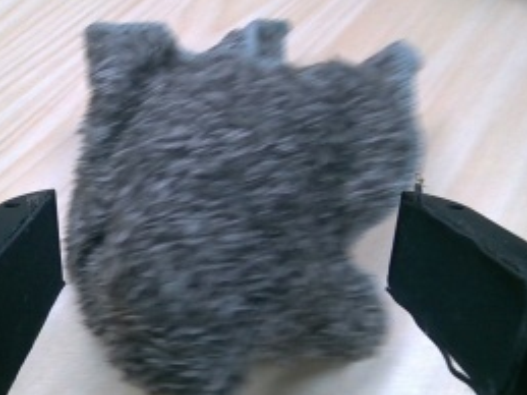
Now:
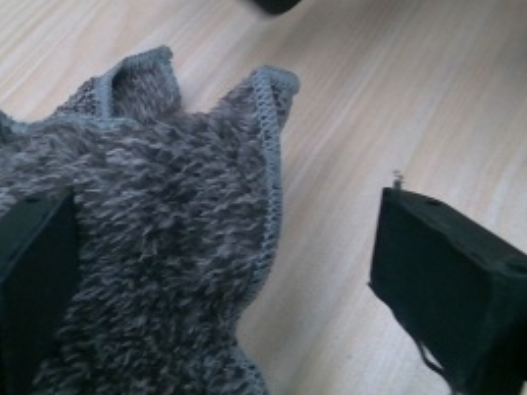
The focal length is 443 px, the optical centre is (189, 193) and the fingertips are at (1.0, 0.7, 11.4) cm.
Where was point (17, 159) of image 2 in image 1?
[201, 76]
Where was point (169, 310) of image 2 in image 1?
[311, 221]
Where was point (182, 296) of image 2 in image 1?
[325, 209]
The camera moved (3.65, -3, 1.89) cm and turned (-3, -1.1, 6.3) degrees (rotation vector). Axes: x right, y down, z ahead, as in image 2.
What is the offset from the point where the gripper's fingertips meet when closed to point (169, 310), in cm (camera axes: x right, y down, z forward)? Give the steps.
Same point in image 1: (311, 221)
Lens distortion: small
With the camera's turn undone = (311, 221) rotated by (3, 1.1, -6.3) degrees = (321, 184)
Parallax in x = 321 - 169 = 152 px
Pixels from centre = 321 - 189 = 132 px
Depth = (focal length · move right - pixels from centre · move ahead) / parallax = (443 · 3.65 - 132 · 1.89) / 152 = (1616.95 - 249.48) / 152 = 1367.47 / 152 = 9.0 cm
Right of the camera = (x - centre x) · depth / focal length = (169 - 189) · 9.0 / 443 = -0.4 cm
Down from the camera = (y - centre y) · depth / focal length = (310 - 193) · 9.0 / 443 = 2.4 cm
From the fingertips = (right, down, depth) - fingertips = (-0.4, 2.4, 9.0) - (1.0, 0.7, 11.4) = (-1.4, 1.7, -2.4) cm
Between the fingers? maybe
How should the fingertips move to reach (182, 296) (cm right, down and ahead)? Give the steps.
Same point in image 1: (325, 209)
Lens distortion: small
With the camera's turn undone = (325, 209) rotated by (3, 1.1, -6.3) degrees = (334, 170)
Parallax in x = 334 - 182 = 152 px
Pixels from centre = 334 - 189 = 145 px
Depth = (focal length · move right - pixels from centre · move ahead) / parallax = (443 · 3.65 - 145 · 1.89) / 152 = (1616.95 - 274.05) / 152 = 1342.9 / 152 = 8.8 cm
Right of the camera = (x - centre x) · depth / focal length = (182 - 189) · 8.8 / 443 = -0.1 cm
Down from the camera = (y - centre y) · depth / focal length = (296 - 193) · 8.8 / 443 = 2.0 cm
From the fingertips = (right, down, depth) - fingertips = (-0.1, 2.0, 8.8) - (1.0, 0.7, 11.4) = (-1.1, 1.3, -2.6) cm
Between the fingers? maybe
